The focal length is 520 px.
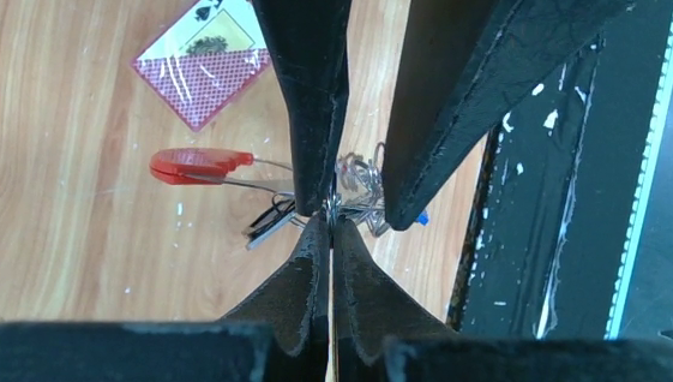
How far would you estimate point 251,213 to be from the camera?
0.379 meters

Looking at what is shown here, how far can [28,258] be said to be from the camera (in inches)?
14.46

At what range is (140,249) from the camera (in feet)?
1.228

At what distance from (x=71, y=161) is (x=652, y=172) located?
0.436 m

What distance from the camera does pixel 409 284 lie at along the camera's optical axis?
15.59 inches

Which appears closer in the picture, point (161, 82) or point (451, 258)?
point (161, 82)

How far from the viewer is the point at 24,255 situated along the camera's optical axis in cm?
36.7

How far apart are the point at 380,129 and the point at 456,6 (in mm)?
296

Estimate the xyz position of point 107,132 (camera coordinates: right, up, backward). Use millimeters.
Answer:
(-162, 41, -364)

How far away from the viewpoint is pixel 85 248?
37.0 centimetres

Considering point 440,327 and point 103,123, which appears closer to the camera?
point 440,327

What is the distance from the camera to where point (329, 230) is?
13.5 centimetres

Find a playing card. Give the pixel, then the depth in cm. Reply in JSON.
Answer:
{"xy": [203, 55], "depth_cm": 34.4}

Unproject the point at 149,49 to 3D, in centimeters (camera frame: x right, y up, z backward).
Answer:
(-12.5, 9.4, -34.1)

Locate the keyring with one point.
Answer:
(203, 165)

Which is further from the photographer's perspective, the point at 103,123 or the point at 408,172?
the point at 103,123

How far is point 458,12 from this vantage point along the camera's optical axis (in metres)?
0.085

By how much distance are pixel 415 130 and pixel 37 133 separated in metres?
0.341

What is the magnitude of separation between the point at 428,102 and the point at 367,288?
36mm

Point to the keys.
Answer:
(361, 194)
